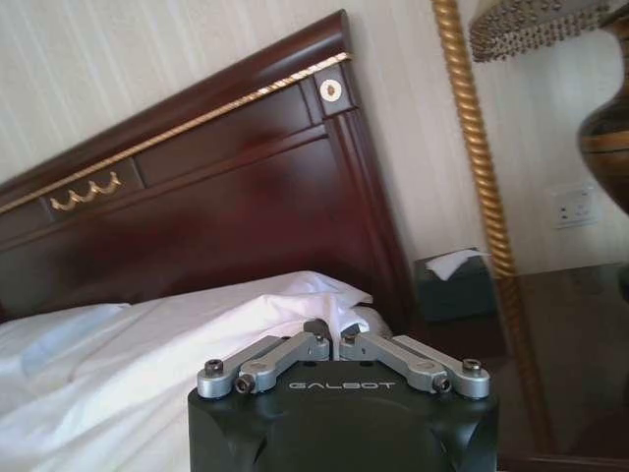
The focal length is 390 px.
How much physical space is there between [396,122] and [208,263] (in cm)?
65.2

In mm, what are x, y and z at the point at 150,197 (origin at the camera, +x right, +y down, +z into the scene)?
(-471, -122, 1132)

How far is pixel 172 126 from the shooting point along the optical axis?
1.009 metres

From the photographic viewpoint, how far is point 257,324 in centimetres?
72.5

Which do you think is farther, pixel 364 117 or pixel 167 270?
pixel 167 270

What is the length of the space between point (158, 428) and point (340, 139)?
66.0cm

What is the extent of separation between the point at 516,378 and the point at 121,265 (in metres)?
1.188

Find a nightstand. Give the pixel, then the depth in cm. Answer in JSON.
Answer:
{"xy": [560, 363], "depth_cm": 55.7}

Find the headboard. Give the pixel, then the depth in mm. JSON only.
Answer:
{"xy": [198, 196], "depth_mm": 1068}

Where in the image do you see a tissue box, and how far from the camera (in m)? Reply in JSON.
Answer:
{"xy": [452, 285], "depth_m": 0.678}

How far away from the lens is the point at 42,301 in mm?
1546

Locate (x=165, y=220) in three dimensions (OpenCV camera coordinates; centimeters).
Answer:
(-43.2, -5.3, 114.4)

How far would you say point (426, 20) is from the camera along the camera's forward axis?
0.765 m

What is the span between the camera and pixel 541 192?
0.774 meters

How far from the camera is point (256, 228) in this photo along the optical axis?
1028mm

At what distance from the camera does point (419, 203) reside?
2.891 ft

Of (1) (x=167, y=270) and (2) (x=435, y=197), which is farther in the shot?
(1) (x=167, y=270)

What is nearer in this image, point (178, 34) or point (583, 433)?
point (583, 433)

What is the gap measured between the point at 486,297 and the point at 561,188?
287 millimetres

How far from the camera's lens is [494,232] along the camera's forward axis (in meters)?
0.811
